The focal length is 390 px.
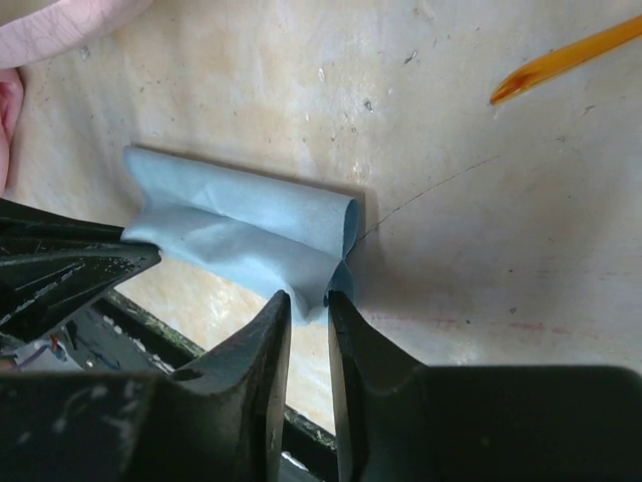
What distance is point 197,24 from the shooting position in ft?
0.465

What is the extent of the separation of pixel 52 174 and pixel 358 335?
284 mm

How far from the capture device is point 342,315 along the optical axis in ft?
0.371

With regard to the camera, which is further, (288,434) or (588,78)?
(288,434)

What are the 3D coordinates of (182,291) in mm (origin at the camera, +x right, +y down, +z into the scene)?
(-81, 28, 230)

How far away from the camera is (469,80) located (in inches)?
3.76

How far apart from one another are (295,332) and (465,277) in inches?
3.47

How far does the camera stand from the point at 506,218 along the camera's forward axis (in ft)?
0.338

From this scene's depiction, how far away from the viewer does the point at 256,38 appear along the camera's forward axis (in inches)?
5.07

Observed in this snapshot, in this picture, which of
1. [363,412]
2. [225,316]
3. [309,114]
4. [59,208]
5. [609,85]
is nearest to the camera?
[363,412]

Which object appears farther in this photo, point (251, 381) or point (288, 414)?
point (288, 414)

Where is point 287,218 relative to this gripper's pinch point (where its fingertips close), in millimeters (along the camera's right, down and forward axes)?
(-8, -29, -8)

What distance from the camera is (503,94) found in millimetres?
73

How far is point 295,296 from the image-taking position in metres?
0.140

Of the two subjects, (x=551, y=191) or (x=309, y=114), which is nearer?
(x=551, y=191)

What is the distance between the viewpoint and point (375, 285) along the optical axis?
13.9 cm

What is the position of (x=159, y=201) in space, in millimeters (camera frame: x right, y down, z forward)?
(-80, -21, 194)

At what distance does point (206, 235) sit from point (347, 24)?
0.334ft

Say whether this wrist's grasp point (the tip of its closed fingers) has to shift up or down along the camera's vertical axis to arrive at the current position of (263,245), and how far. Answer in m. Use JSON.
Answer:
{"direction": "up", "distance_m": 0.020}

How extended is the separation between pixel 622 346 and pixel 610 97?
6.1cm

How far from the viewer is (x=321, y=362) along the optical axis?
176 millimetres

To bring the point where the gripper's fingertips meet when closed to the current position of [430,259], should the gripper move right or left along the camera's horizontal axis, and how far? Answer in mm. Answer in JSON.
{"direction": "right", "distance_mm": 38}

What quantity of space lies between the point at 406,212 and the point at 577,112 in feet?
0.164

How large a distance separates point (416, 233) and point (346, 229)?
24 millimetres

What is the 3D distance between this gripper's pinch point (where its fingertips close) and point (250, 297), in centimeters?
5.0

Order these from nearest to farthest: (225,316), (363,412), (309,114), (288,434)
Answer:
(363,412)
(309,114)
(225,316)
(288,434)

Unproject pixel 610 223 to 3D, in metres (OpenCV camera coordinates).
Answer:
(0.066, -0.005, 0.089)
